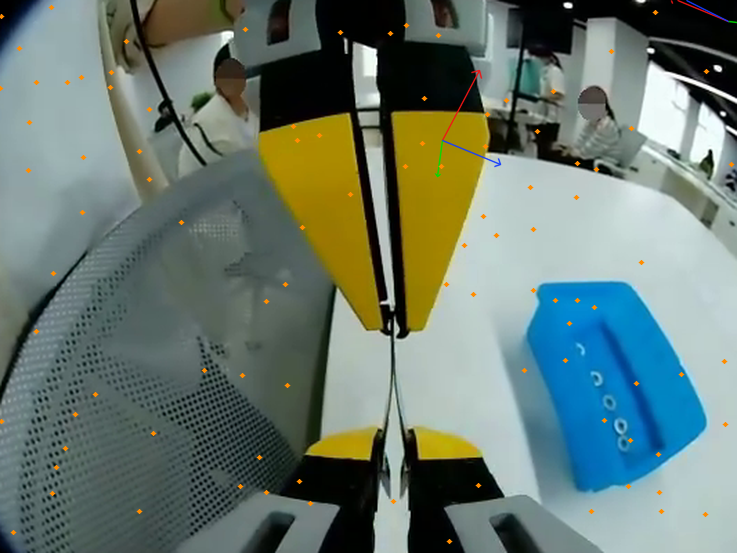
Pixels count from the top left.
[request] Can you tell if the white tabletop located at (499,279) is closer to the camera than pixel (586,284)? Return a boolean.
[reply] False
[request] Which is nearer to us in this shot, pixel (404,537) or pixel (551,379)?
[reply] pixel (404,537)
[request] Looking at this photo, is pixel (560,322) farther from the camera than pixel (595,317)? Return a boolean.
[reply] False
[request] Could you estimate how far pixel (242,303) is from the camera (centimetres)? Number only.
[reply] 20.5
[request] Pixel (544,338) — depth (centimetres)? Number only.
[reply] 19.9
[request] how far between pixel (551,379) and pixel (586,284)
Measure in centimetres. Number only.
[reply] 9.2
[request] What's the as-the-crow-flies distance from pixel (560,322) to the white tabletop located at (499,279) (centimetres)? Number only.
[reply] 11.6
